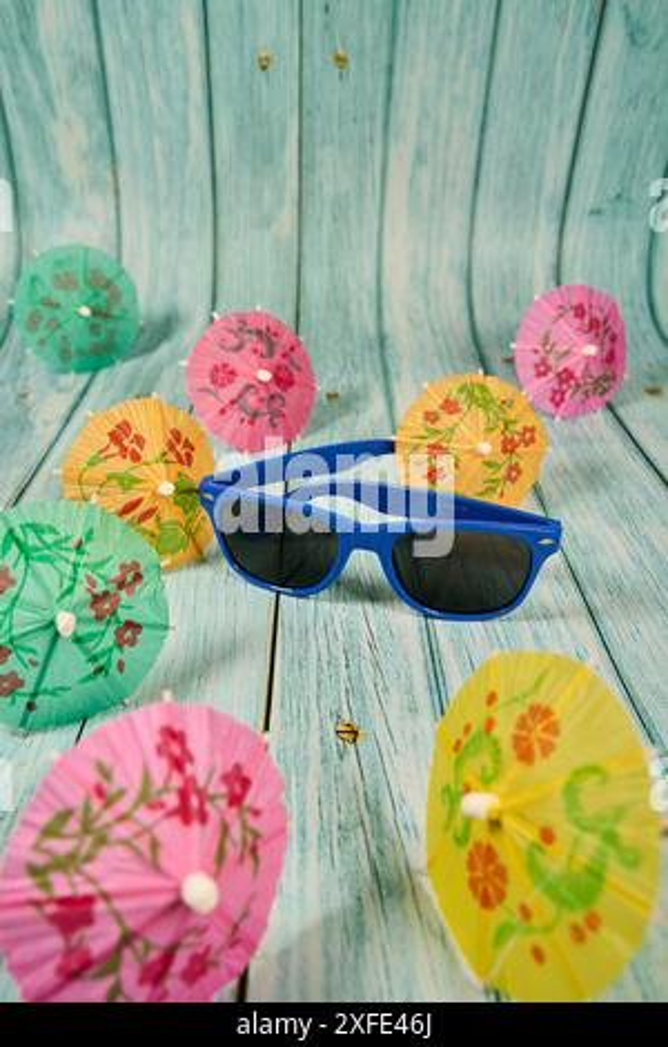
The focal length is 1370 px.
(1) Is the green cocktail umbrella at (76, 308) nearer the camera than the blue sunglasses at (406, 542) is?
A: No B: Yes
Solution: A: No
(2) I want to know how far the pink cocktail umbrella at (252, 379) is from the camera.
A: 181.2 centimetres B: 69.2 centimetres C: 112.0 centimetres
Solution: B: 69.2 centimetres
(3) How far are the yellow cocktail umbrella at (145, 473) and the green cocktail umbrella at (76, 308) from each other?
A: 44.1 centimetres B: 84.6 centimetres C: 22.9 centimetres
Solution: C: 22.9 centimetres
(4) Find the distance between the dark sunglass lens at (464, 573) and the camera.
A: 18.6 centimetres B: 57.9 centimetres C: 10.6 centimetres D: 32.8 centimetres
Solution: B: 57.9 centimetres
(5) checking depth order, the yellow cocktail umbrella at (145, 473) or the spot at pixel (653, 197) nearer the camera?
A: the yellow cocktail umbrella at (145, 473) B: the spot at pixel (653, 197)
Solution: A: the yellow cocktail umbrella at (145, 473)
